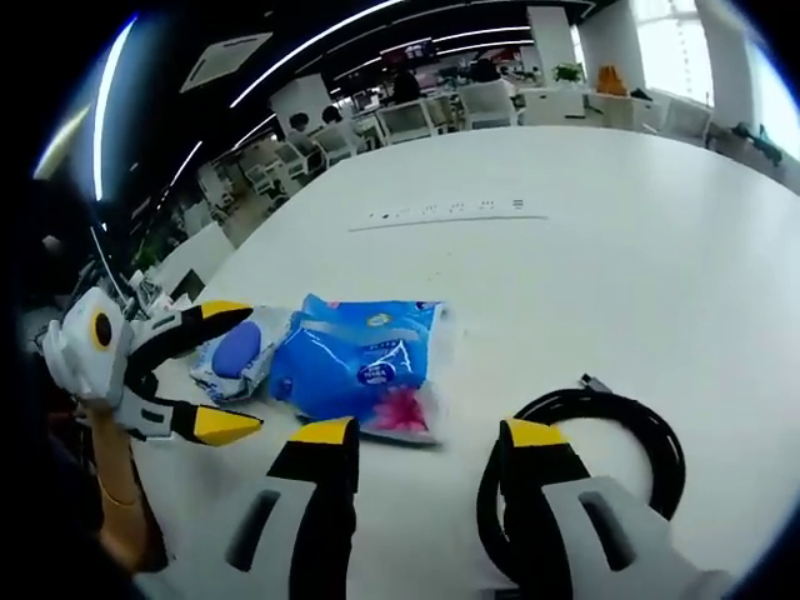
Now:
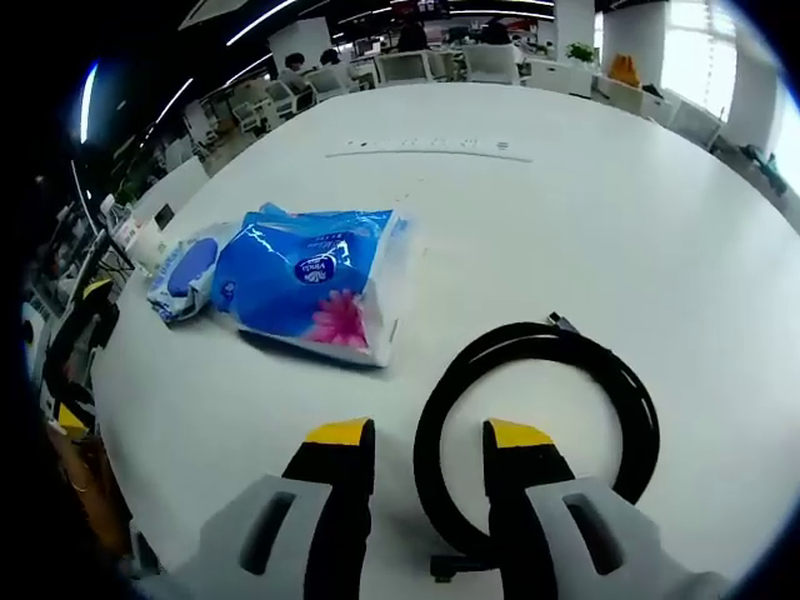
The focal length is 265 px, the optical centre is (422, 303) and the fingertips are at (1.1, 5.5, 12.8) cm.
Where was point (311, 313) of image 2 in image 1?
[372, 405]
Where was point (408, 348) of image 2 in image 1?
[460, 424]
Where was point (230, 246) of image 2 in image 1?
[285, 346]
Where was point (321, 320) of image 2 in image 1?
[383, 411]
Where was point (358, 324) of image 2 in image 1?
[416, 412]
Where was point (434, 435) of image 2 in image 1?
[491, 495]
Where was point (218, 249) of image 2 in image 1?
[263, 338]
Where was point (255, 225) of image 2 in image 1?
[308, 328]
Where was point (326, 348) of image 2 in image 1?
[389, 432]
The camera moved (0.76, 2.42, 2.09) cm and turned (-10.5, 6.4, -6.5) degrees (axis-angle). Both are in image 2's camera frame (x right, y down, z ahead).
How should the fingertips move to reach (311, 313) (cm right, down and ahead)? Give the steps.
In image 1: (372, 405)
Lens distortion: too large to triangulate
Estimated depth: about 13.3 cm
Right of the camera: about -5.9 cm
Down from the camera: about 0.5 cm
From the fingertips = (right, down, depth) - fingertips = (-5.9, 0.5, 13.3) - (1.1, 5.5, 12.8) = (-7.0, -5.0, 0.5) cm
If I closed now, would that point be between the fingertips? no
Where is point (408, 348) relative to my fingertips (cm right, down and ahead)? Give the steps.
In image 1: (460, 424)
Lens distortion: too large to triangulate
Estimated depth: about 15.2 cm
Right of the camera = (x - centre x) * depth / focal length = (408 - 422) * 15.2 / 265 = -0.8 cm
Down from the camera = (y - centre y) * depth / focal length = (348 - 303) * 15.2 / 265 = 2.6 cm
From the fingertips = (right, down, depth) - fingertips = (-0.8, 2.6, 15.2) - (1.1, 5.5, 12.8) = (-1.9, -2.9, 2.4) cm
If I closed now, would that point be between the fingertips? no
